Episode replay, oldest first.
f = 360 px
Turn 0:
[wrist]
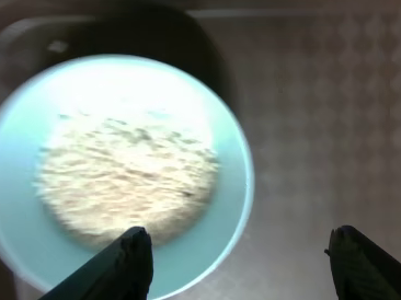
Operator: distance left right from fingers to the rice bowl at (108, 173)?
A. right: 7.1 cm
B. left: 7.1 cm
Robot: B
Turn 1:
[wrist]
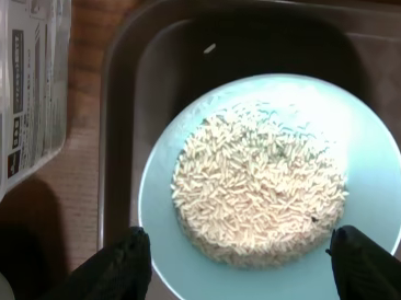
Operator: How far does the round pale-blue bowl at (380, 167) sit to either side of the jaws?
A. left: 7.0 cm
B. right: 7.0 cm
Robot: B
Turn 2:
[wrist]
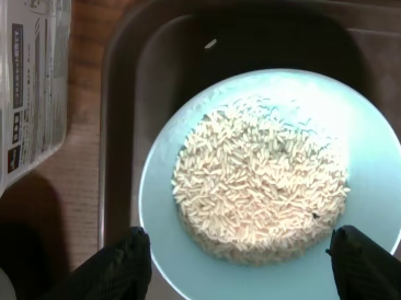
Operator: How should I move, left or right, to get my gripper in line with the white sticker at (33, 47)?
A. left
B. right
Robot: A
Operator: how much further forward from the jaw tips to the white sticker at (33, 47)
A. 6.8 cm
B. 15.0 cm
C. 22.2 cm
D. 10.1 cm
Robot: A
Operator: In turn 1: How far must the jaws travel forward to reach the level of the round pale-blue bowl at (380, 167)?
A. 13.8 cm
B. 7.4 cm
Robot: B
